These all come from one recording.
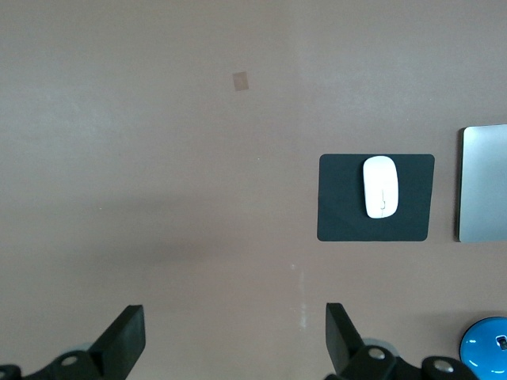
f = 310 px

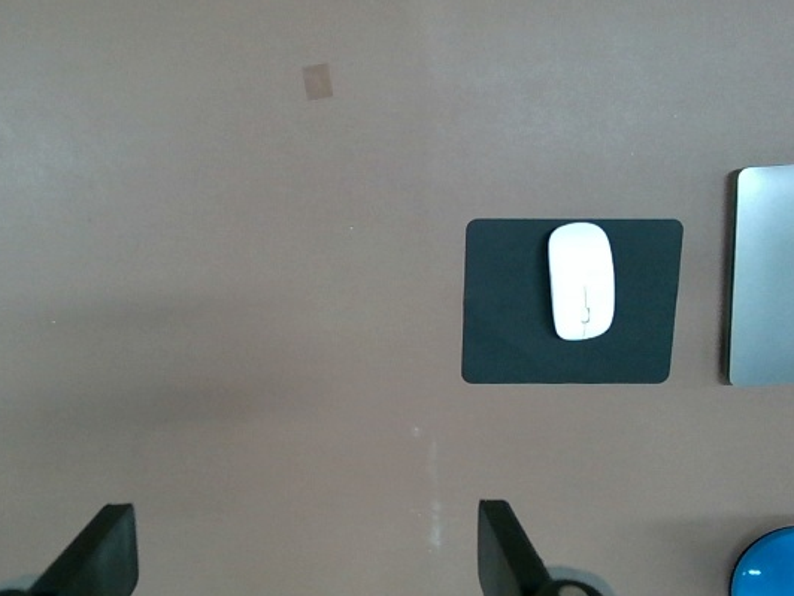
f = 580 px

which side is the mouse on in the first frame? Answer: right
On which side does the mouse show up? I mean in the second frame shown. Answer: right
